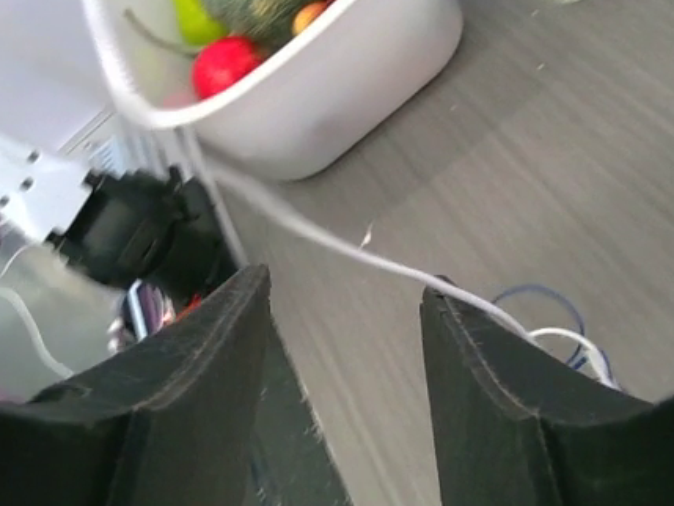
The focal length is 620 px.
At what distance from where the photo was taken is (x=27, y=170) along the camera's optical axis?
40.4 cm

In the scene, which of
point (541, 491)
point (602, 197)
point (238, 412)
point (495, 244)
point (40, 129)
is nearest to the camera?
point (541, 491)

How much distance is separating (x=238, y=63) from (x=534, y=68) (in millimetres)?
256

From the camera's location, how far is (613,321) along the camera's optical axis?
0.366m

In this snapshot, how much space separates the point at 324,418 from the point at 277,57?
0.823ft

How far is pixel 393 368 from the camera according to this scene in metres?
0.429

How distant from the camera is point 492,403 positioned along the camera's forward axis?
0.082m

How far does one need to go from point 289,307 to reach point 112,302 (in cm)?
21.5

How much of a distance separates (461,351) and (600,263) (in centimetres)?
31.4

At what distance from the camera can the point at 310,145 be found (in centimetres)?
48.4

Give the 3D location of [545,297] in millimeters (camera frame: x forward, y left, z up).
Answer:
(392, -134, -28)

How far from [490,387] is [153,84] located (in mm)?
491

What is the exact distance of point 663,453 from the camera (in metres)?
0.045

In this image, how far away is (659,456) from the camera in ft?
0.149

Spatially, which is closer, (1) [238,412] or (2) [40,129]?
(1) [238,412]

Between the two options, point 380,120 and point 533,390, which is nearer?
point 533,390

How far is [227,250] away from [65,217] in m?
0.156

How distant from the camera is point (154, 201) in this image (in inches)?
17.81

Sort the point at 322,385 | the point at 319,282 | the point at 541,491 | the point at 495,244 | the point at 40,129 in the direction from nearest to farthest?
1. the point at 541,491
2. the point at 495,244
3. the point at 322,385
4. the point at 319,282
5. the point at 40,129

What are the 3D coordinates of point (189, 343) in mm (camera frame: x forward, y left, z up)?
(99, 23, -14)

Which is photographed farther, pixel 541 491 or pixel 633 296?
pixel 633 296

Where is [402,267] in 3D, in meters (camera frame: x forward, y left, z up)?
(0.447, -0.048, -0.010)

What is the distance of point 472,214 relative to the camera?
17.41 inches
